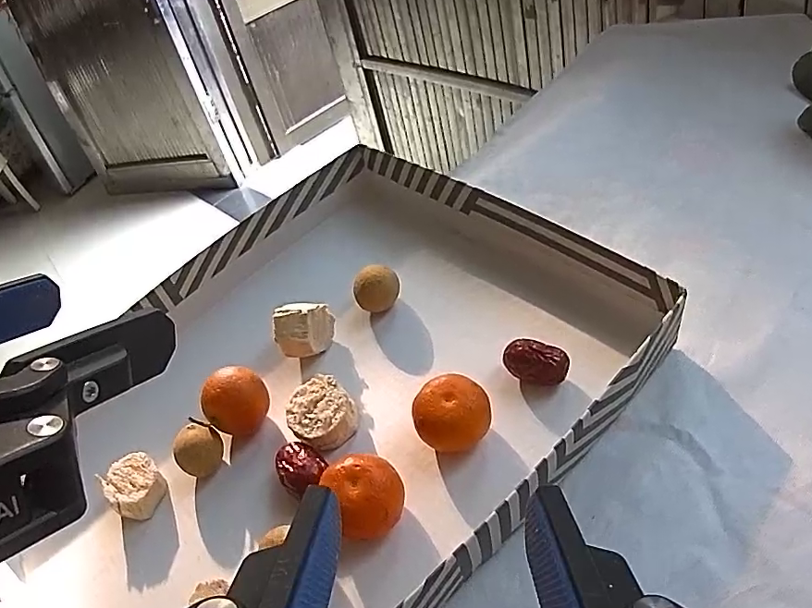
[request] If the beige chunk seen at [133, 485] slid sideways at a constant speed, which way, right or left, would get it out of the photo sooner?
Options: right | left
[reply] left
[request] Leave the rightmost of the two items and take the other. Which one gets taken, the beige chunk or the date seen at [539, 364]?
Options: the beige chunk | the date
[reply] the beige chunk
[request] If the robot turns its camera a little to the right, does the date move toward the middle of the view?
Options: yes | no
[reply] yes
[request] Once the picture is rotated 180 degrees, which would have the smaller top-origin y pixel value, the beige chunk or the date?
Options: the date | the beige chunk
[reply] the beige chunk
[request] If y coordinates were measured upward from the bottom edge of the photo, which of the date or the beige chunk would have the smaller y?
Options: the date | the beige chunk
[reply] the beige chunk
